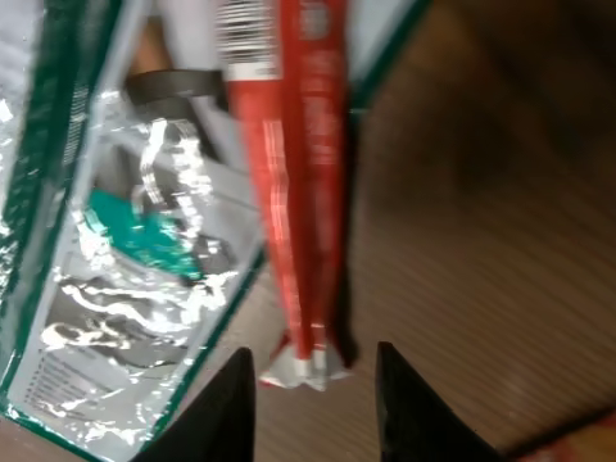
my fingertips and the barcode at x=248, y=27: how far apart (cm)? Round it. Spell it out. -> eight centimetres
